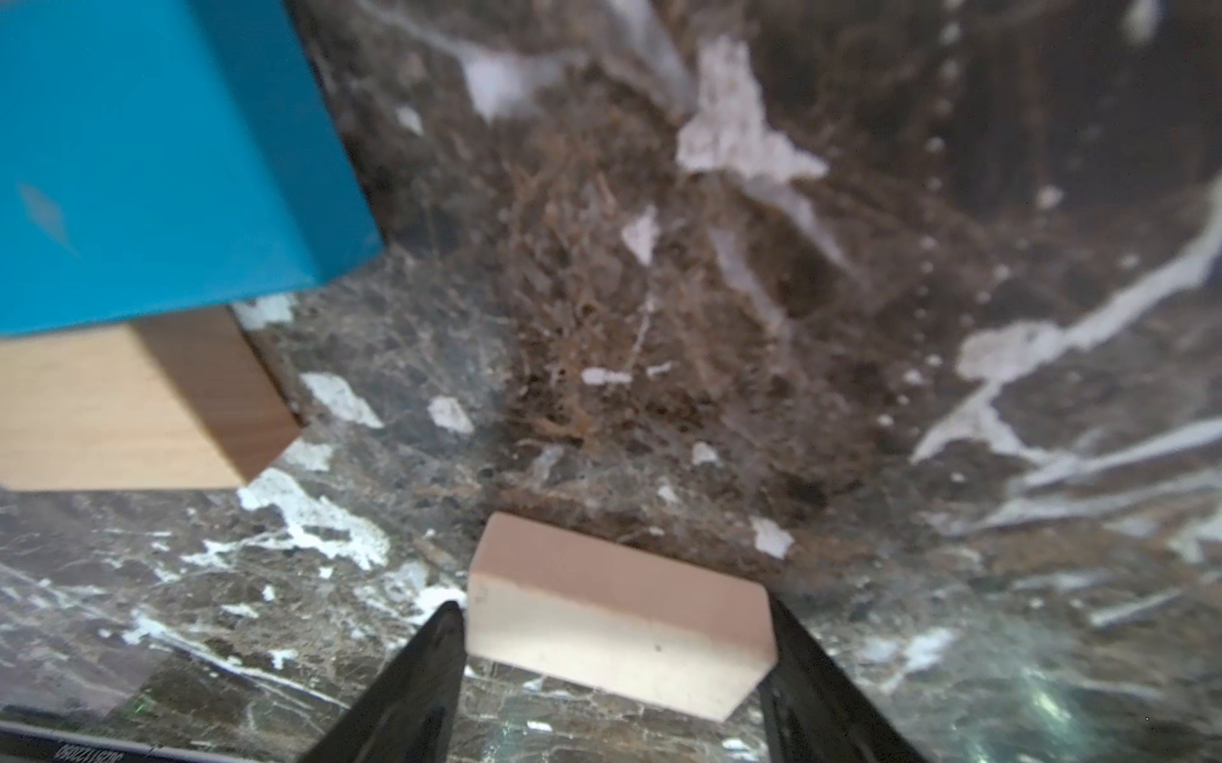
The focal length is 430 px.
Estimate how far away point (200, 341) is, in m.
0.070
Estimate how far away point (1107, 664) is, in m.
0.091
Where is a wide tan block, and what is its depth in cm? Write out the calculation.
Location: (604, 615)
Edges: (469, 578), (774, 663)
Apparent size = √((774 - 469)² + (663 - 578)²) = 317 px
Real size ≈ 6.0 cm
Depth = focal length · real size / apparent size = 430 · 6.0 / 317 = 8.1 cm
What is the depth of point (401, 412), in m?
0.081
